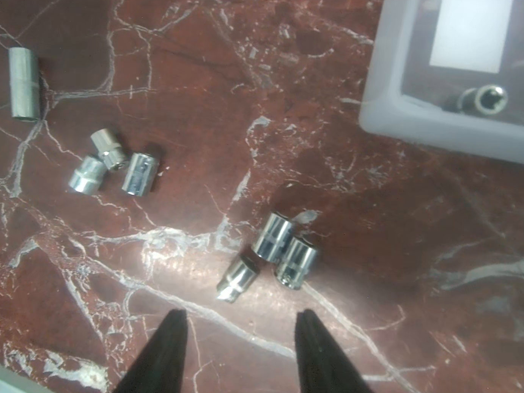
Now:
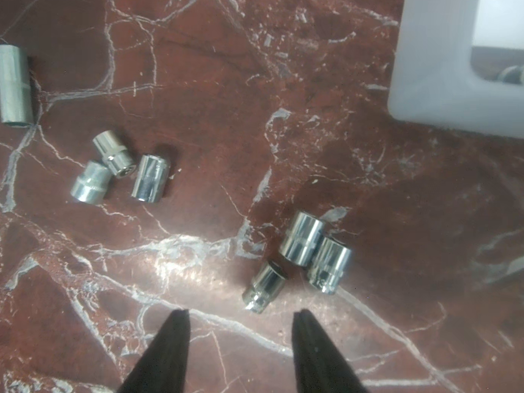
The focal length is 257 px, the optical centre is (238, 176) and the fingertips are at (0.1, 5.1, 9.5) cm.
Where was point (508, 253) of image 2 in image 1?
[466, 262]
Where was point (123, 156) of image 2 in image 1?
[116, 152]
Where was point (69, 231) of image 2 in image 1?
[66, 218]
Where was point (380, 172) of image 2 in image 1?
[350, 180]
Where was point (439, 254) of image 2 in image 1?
[401, 259]
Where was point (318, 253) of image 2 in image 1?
[287, 251]
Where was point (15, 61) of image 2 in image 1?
[26, 62]
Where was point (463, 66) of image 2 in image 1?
[394, 93]
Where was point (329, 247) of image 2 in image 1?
[296, 247]
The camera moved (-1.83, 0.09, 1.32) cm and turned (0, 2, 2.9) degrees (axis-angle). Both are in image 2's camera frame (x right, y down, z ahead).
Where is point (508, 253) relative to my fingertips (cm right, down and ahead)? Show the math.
Match in image 1: (466, 262)
Lens distortion: small
Corrected for the turn = (466, 262) rotated by (0, -2, -2.9) degrees = (454, 248)
Parallax in x = 454 - 508 = -54 px
Pixels from centre = 454 - 238 = 216 px
Depth = (focal length × move right - pixels from centre × move ahead) / parallax = (257 × (-1.83) - 216 × 1.32) / (-54) = (-470.31 - 285.12) / (-54) = -755.43 / (-54) = 14.0 cm
Right of the camera ≈ 14.8 cm
Down from the camera ≈ 3.9 cm
Offset = (right, down, depth) - fingertips = (14.8, 3.9, 14.0) - (0.1, 5.1, 9.5) = (14.7, -1.2, 4.5) cm
Between the fingers? no
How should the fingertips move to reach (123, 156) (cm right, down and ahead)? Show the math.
Match in image 1: (116, 152)
Lens distortion: small
Corrected for the turn = (116, 152) rotated by (0, -2, -2.9) degrees = (104, 158)
Parallax in x = 104 - 123 = -19 px
Pixels from centre = 104 - 238 = -134 px
Depth = (focal length × move right - pixels from centre × move ahead) / parallax = (257 × (-1.83) - (-134) × 1.32) / (-19) = (-470.31 - (-176.88)) / (-19) = -293.43 / (-19) = 15.4 cm
Right of the camera = (x - centre x) × depth / focal length = (123 - 238) × 15.4 / 257 = -6.9 cm
Down from the camera = (y - centre y) × depth / focal length = (156 - 176) × 15.4 / 257 = -1.2 cm
Offset = (right, down, depth) - fingertips = (-6.9, -1.2, 15.4) - (0.1, 5.1, 9.5) = (-7.0, -6.3, 5.9) cm
Between the fingers? no
